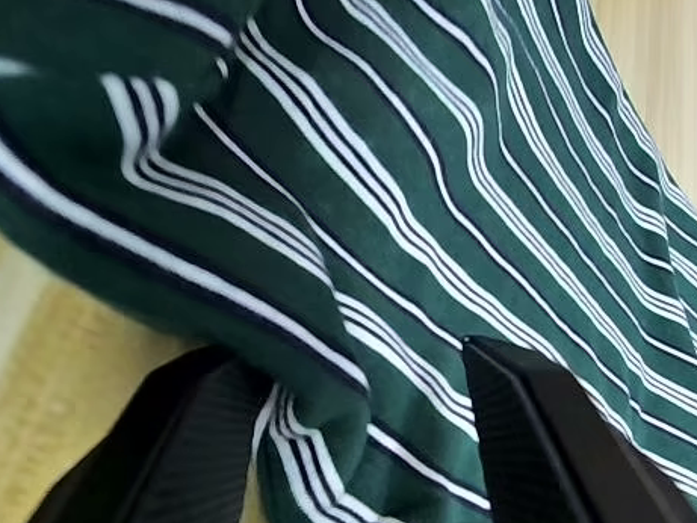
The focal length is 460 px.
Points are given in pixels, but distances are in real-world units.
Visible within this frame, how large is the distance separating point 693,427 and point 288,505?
21.6cm

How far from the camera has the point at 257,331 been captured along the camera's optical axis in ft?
0.262

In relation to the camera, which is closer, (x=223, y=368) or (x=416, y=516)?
(x=223, y=368)

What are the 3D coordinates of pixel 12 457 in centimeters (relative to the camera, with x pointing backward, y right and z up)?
(-8.6, -6.4, -3.7)

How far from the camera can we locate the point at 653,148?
0.263 metres

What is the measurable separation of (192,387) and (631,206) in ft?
0.804

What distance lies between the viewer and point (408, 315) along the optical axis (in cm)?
12.9

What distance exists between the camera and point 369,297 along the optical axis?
0.125m

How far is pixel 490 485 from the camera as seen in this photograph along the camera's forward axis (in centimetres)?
7.6

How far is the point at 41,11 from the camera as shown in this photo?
0.090m

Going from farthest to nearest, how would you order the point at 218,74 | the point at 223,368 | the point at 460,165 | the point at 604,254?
the point at 604,254, the point at 460,165, the point at 218,74, the point at 223,368

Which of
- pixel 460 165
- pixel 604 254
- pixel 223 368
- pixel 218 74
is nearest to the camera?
pixel 223 368

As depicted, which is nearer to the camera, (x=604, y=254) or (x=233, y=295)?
(x=233, y=295)

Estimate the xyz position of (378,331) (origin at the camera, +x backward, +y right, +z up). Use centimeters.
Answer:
(-12.4, 0.8, -1.9)

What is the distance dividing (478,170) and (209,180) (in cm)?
10.1

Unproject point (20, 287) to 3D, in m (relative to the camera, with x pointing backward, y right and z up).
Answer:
(-0.091, -0.063, -0.005)

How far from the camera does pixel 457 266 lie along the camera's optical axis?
14.6 centimetres

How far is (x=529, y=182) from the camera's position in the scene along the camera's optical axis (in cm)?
18.6

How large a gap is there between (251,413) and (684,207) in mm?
293

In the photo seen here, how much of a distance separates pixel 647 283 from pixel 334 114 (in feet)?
0.645

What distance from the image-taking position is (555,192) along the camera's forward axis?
197 millimetres
